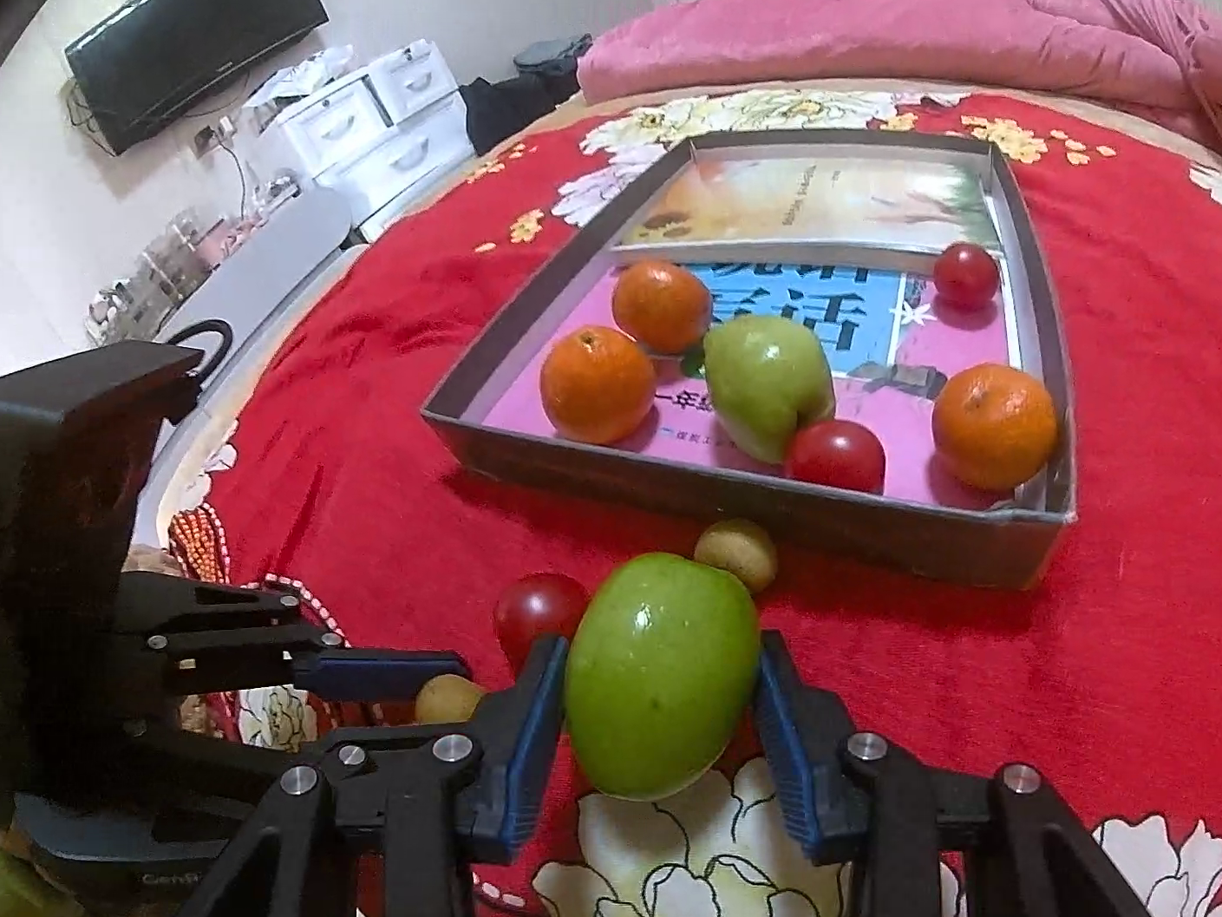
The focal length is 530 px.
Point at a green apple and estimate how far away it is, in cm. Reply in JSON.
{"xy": [665, 650], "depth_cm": 9.2}
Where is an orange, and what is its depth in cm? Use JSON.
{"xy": [993, 415], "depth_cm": 12.1}
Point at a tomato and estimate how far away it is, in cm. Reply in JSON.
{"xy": [839, 454], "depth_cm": 13.5}
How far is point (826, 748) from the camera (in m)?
0.076
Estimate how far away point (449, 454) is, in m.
0.224
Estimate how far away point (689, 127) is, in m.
0.396
